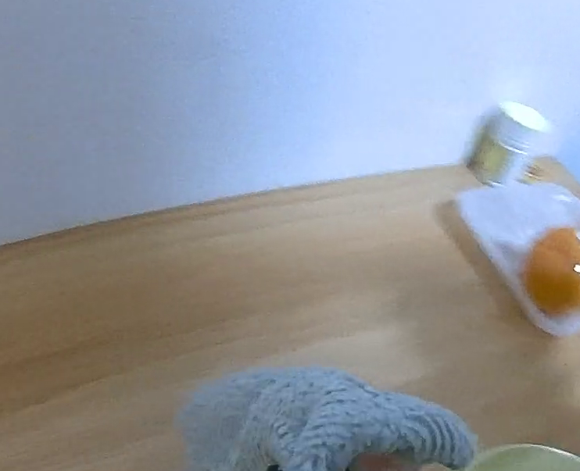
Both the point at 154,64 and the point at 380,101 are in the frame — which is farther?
the point at 380,101

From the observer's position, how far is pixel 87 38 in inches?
11.02

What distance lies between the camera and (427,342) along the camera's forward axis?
0.341 metres

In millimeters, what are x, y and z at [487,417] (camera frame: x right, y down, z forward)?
(114, 102, 309)

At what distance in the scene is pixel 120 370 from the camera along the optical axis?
29.2 centimetres

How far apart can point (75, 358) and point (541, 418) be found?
0.889ft

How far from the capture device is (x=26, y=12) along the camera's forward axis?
0.253m

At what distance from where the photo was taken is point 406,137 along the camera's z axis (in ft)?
1.448

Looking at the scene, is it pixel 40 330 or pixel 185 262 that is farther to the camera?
pixel 185 262

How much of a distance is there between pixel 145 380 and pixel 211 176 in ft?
0.489

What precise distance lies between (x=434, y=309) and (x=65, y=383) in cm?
22.7

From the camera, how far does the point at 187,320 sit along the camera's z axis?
12.73 inches

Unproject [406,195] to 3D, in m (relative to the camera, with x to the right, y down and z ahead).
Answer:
(0.089, -0.032, 0.444)

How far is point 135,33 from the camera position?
291 millimetres

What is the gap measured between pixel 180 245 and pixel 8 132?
0.426 feet

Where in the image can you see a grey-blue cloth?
(317, 428)

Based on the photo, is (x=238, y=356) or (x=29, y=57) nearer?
(x=29, y=57)

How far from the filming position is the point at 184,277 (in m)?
0.347
